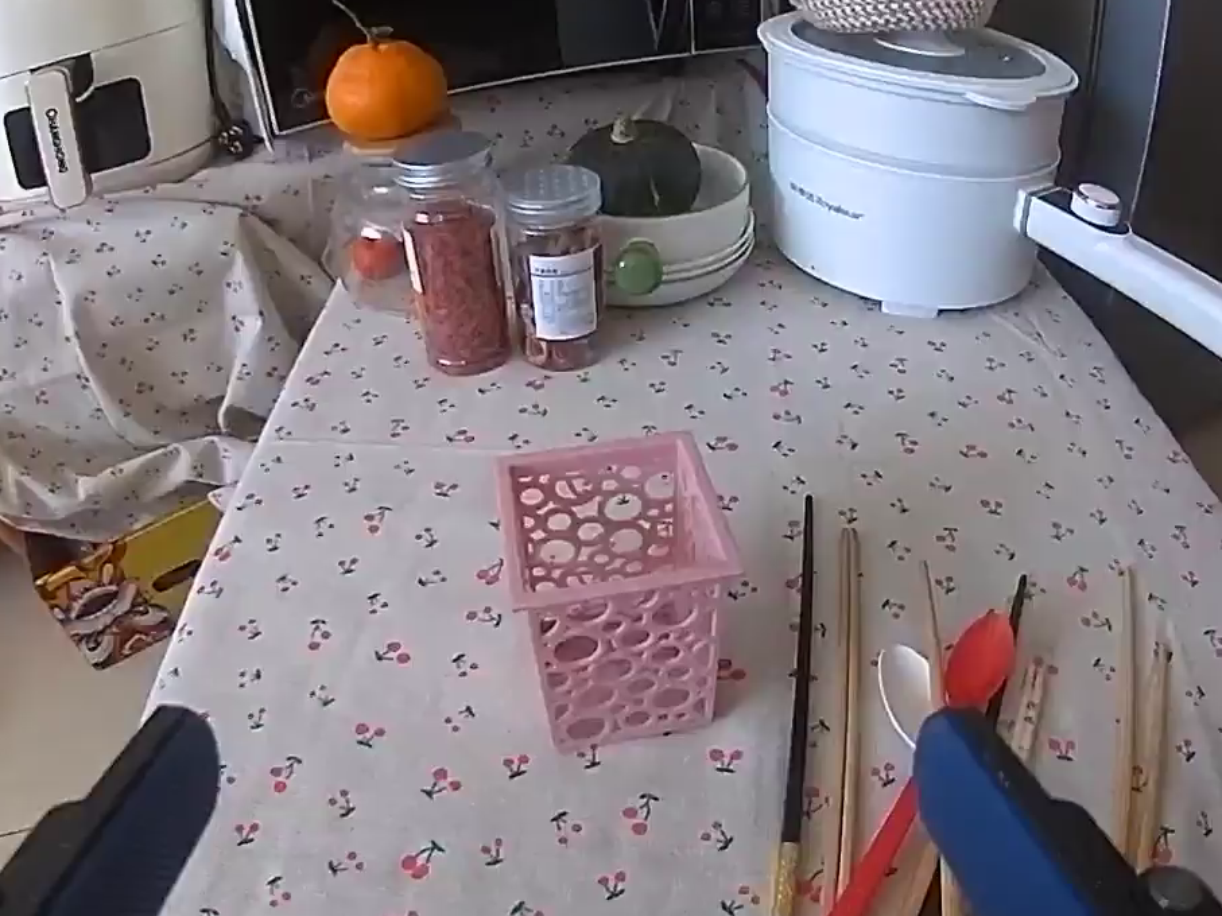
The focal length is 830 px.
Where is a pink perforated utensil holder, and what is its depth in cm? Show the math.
Position in the image: (624, 554)
Edge pixels: (603, 443), (651, 734)
Apparent size = √((651 - 603)² + (734 - 443)²) = 295 px
Physical size ≈ 11.9 cm
Depth = focal length × physical size / apparent size = 830 × 11.9 / 295 = 33.5 cm
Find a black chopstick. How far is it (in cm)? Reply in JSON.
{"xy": [803, 652], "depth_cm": 35.1}
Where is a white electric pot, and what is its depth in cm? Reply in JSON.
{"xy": [916, 152], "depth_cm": 45.6}
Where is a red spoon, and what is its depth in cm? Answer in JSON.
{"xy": [976, 670], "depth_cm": 30.8}
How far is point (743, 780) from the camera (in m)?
0.310
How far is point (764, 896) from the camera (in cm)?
27.1
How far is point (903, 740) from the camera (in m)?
0.313
